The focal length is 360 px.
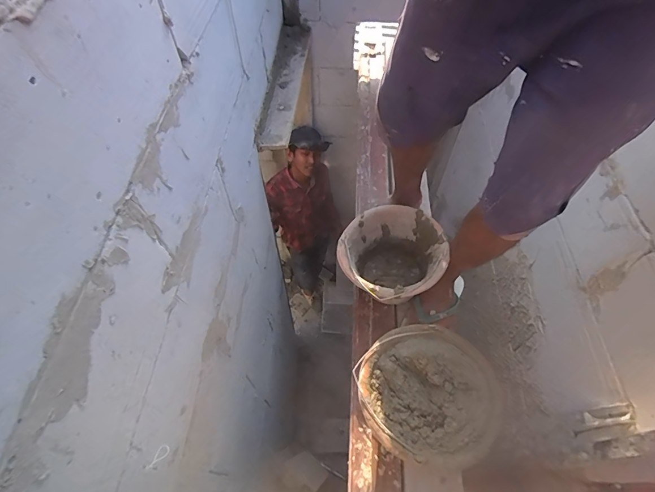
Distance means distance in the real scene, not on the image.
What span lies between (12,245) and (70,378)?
14.7 cm

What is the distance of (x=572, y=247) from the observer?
866 mm

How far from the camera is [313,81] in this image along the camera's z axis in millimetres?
1777

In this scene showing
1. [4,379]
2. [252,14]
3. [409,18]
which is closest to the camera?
[4,379]

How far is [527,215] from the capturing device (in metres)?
0.55

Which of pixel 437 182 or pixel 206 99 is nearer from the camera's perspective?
pixel 206 99

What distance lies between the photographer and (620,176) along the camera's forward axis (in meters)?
0.72

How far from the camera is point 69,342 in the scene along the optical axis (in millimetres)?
351

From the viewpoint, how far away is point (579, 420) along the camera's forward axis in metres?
0.77

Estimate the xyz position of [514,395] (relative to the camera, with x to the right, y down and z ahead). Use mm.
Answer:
(569, 453, 1096)

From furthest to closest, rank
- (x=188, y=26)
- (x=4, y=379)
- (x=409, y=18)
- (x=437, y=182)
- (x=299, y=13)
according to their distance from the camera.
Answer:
(x=437, y=182) → (x=299, y=13) → (x=188, y=26) → (x=409, y=18) → (x=4, y=379)

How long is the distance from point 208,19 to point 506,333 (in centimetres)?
119.5

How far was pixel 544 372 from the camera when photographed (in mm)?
964

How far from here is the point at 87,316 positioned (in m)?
0.38

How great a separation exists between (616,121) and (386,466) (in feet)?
2.38

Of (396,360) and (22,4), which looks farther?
(396,360)

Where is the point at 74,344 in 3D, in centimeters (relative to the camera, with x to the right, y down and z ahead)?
(-25.2, 9.8, 35.9)

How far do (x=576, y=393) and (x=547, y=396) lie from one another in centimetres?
13.7

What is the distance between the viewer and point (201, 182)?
2.244ft

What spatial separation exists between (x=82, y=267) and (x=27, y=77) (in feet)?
0.57

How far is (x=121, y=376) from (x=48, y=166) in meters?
0.27

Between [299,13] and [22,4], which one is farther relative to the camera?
[299,13]

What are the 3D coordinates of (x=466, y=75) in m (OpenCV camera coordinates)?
(0.214, -0.263, 0.557)
